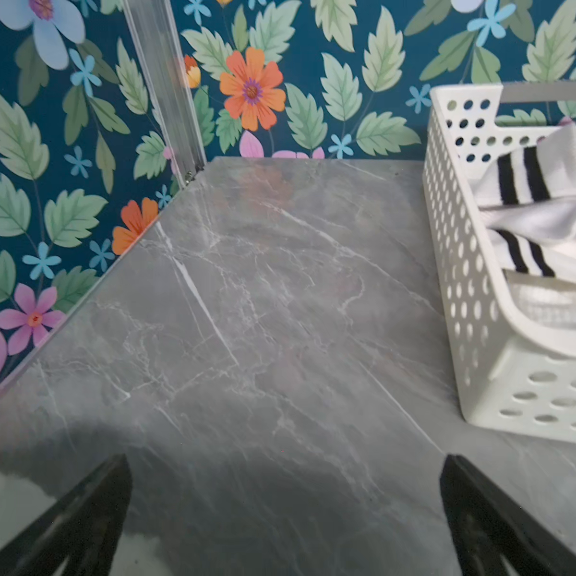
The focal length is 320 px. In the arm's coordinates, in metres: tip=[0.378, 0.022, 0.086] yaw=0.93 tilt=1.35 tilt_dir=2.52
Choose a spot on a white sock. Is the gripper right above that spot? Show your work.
White sock: pixel (539, 173)
Going straight down, the gripper lands at: (305, 550)
Error right in the picture ≈ 0.185 m
Error up in the picture ≈ 0.195 m
Picture right, in the arm's axes = (cos(yaw), sin(yaw)) = (cos(0.93), sin(0.93)) = (0.598, 0.802)
Picture up, in the arm's axes = (-sin(yaw), cos(yaw)) = (-0.802, 0.598)
Move = error right · picture right + error up · picture up = 0.185 · (0.598, 0.802) + 0.195 · (-0.802, 0.598) = (-0.046, 0.265) m
Goal = tip + move = (0.378, 0.022) + (-0.046, 0.265) = (0.332, 0.287) m
Length of the move = √((-0.046)² + 0.265²) = 0.269 m
Lined up (within 0.02 m)? 0.269 ≥ 0.02, so no
